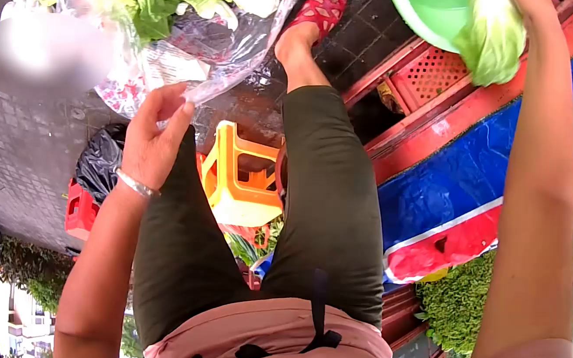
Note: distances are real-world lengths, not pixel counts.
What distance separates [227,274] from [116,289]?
19.8 cm

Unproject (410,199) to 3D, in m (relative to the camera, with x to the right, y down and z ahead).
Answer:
(0.268, 0.049, 0.541)

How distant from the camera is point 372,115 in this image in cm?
84.4

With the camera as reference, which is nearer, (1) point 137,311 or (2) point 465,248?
(1) point 137,311

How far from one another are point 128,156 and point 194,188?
0.237 meters

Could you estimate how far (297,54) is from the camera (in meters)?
0.553

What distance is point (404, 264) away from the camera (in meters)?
0.528

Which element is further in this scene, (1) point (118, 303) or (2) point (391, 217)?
(2) point (391, 217)

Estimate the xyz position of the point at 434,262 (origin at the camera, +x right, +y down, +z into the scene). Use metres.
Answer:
(0.306, 0.179, 0.477)

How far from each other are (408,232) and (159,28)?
70.5 cm

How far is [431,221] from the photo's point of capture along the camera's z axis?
19.57 inches

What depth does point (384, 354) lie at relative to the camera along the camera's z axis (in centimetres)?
31.7

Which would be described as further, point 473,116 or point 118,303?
point 473,116

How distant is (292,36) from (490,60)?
1.428 ft

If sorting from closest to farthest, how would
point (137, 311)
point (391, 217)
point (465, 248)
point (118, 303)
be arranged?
point (118, 303)
point (137, 311)
point (465, 248)
point (391, 217)

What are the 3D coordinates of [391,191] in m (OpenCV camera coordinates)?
(0.232, 0.030, 0.567)

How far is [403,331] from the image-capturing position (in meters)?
0.901

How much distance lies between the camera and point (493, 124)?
385mm

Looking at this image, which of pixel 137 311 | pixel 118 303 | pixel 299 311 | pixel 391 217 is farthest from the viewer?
pixel 391 217

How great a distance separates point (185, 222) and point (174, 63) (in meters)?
0.365

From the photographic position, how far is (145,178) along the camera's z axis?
24.3 cm

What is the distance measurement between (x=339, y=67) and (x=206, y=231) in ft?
2.010

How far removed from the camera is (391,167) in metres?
0.596
